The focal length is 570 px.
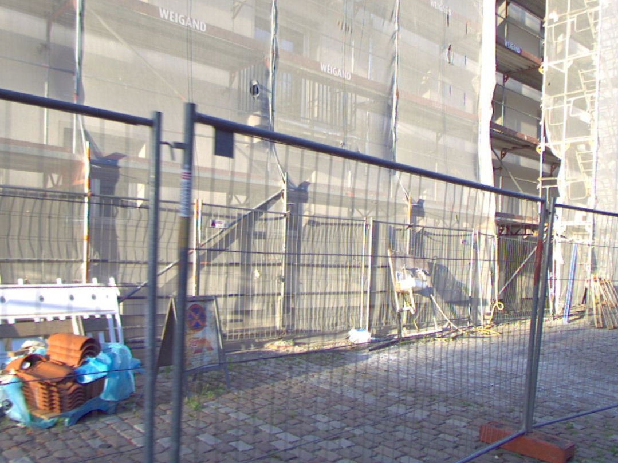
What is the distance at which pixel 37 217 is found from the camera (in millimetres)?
7701

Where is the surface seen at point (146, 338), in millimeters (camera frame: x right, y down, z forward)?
(-2010, 1274, 6833)

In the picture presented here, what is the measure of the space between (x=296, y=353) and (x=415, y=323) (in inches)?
139

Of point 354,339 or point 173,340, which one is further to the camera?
point 354,339

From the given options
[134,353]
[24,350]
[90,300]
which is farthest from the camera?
[134,353]

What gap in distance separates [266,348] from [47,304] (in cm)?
309

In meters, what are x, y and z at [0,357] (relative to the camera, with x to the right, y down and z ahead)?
(-3.06, 1.20, 5.36)

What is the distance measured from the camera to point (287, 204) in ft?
28.0

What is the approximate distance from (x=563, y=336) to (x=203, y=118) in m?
11.1

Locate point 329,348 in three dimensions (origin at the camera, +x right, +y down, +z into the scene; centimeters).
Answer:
(29, 166, 838)

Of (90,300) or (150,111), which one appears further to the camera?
(90,300)

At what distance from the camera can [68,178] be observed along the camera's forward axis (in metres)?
6.89

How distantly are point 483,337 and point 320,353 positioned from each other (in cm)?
430

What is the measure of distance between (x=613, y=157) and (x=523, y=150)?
7.71 feet

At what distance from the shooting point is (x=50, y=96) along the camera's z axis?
6.02 feet

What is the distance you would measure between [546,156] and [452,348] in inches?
410

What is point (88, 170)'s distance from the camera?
634cm

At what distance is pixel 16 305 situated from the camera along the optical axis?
5.75 m

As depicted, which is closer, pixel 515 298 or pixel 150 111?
pixel 150 111

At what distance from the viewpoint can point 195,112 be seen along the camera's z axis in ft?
6.71

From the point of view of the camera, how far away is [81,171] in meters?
7.56

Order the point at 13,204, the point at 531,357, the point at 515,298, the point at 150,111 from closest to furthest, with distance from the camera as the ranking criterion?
the point at 150,111
the point at 13,204
the point at 531,357
the point at 515,298

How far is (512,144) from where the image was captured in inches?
623
